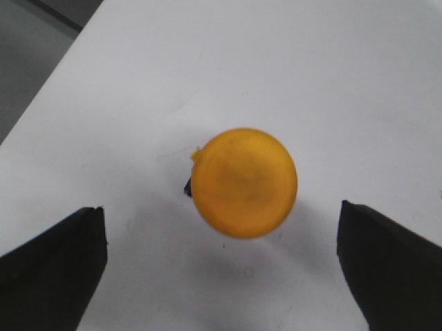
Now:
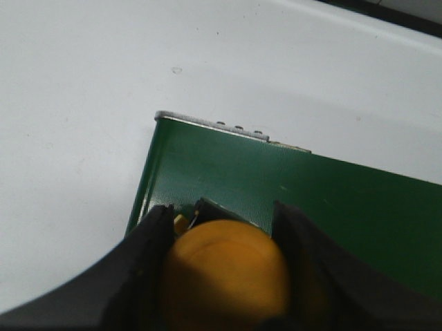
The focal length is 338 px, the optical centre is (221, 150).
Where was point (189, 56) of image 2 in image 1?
out of view
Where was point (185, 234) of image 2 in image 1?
on the gripper
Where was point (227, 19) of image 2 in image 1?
out of view
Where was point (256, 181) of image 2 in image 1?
out of view
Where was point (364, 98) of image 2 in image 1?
out of view
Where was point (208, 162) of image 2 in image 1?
out of view
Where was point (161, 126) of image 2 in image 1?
out of view
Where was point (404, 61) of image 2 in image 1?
out of view
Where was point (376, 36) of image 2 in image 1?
out of view
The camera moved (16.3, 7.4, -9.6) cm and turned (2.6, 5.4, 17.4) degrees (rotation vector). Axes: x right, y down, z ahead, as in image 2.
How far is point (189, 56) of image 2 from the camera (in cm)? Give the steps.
In image 1: out of view, so can't triangulate
Estimated depth ≈ 31.9 cm
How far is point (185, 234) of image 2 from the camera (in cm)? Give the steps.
In image 1: it moves with the camera, so can't triangulate
Estimated depth ≈ 10.8 cm
